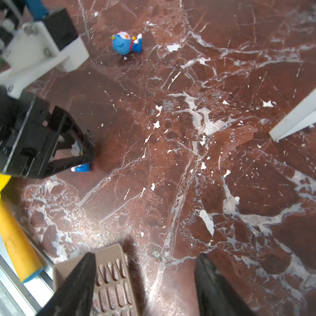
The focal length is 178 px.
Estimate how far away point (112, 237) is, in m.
0.22
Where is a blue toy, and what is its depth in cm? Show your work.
Location: (126, 43)
Edges: (112, 42), (141, 43)
Size in the image = √((141 − 112)² + (43 − 42)²) = 29 px
True size ≈ 4.5 cm
Depth = focal length × true size ÷ size in the image = 178 × 4.5 ÷ 29 = 27.6 cm
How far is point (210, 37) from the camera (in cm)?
26.9
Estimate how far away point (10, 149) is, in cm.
14.8
